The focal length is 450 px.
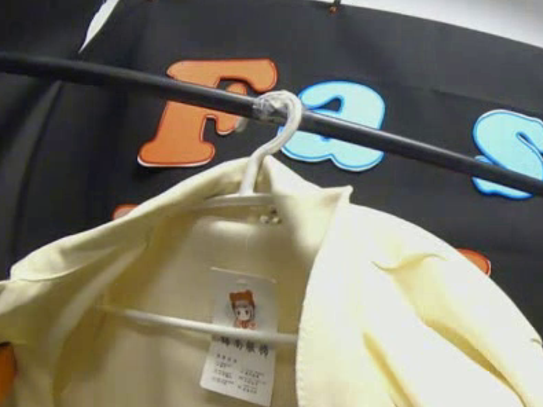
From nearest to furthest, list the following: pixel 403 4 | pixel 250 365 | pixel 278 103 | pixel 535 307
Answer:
pixel 250 365, pixel 278 103, pixel 535 307, pixel 403 4

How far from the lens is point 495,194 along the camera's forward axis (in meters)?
0.86

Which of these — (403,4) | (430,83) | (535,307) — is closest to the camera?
(535,307)

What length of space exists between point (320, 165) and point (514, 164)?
0.44m

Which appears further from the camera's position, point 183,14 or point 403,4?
point 403,4

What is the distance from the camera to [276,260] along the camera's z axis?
28.9cm

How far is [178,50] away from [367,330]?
45.15 inches

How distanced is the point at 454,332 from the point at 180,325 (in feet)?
0.69

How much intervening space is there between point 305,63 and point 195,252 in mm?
850

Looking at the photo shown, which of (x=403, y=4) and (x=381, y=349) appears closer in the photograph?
(x=381, y=349)

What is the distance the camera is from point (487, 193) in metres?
0.86

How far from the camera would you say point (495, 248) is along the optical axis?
823 mm

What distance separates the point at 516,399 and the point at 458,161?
0.29 m

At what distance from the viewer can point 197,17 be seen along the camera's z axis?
1.16m

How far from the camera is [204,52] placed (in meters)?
1.10

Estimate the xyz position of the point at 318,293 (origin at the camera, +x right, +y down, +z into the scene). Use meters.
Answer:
(0.015, 0.035, 0.149)

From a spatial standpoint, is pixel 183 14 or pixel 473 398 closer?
pixel 473 398

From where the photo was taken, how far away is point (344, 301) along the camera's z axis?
0.15 meters

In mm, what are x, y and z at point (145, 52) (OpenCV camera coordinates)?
(-398, -449, 1134)

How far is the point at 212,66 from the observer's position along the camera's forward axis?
107.3 centimetres

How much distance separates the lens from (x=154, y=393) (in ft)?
0.92

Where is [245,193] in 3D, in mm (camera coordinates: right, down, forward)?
(-19, -8, 317)

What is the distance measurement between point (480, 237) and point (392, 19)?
699 mm
